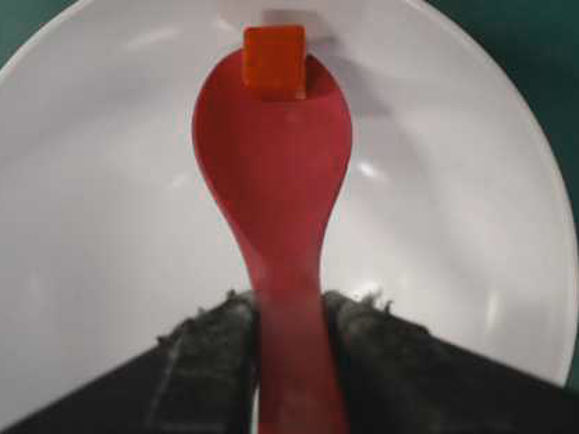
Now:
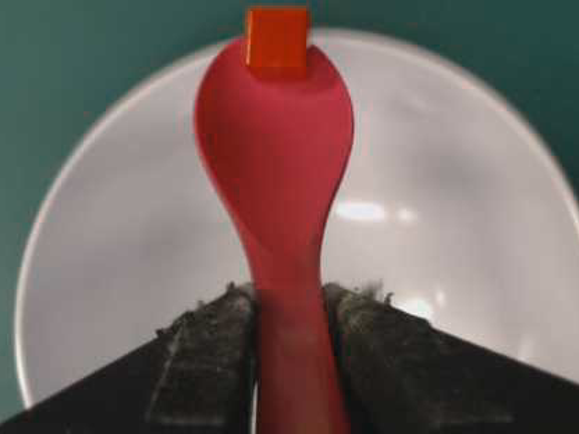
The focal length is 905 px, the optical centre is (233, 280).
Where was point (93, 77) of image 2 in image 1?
out of view
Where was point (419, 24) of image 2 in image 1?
out of view
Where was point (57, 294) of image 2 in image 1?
out of view
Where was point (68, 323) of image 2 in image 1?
out of view
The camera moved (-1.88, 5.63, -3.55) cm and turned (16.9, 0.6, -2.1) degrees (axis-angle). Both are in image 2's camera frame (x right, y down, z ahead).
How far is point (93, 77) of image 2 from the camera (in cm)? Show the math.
Same point in image 1: out of view, so can't triangulate
Depth by eye ≈ 32.9 cm
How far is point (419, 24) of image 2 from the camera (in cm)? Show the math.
Same point in image 1: out of view, so can't triangulate
Depth by eye ≈ 31.4 cm
